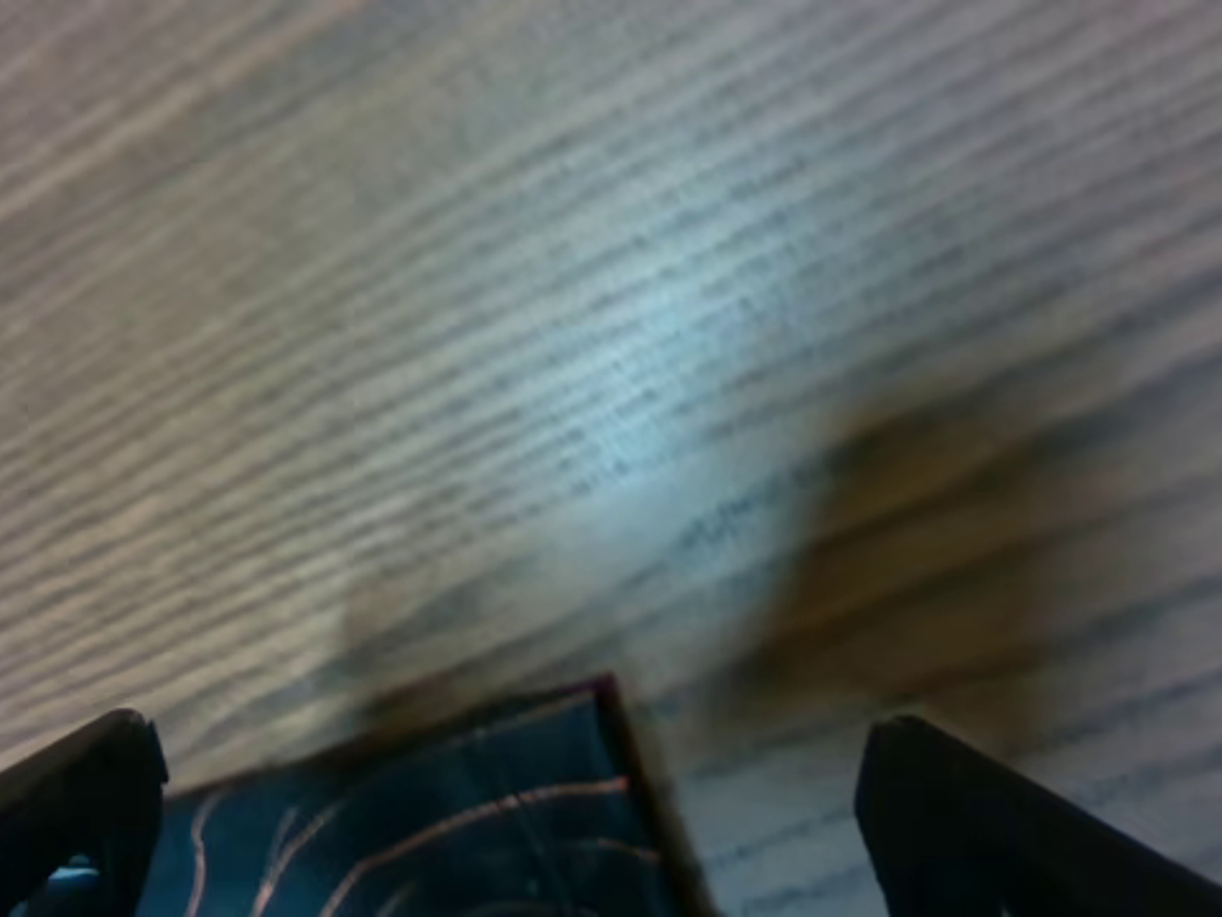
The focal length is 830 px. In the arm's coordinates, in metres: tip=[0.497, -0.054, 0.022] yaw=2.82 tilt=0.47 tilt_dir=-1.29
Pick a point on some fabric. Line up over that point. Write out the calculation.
Fabric: pixel (484, 818)
Spot straight below the gripper: (560, 687)
Gap right in the image ≈ -0.012 m
Gap up in the image ≈ -0.021 m
Image right, in the arm's axes = (cos(yaw), sin(yaw)) = (cos(2.82), sin(2.82)) = (-0.949, 0.316)
Image up, in the arm's axes = (-sin(yaw), cos(yaw)) = (-0.316, -0.949)
Move = gap right · image right + gap up · image up = -0.012 · (-0.949, 0.316) + (-0.021) · (-0.316, -0.949) = (0.018, 0.016) m
Goal = tip + move = (0.497, -0.054) + (0.018, 0.016) = (0.515, -0.038) m
Distance to move = √(0.018² + 0.016²) = 0.024 m
Already lined up (within 0.02 m)? 0.024 ≥ 0.02, so no
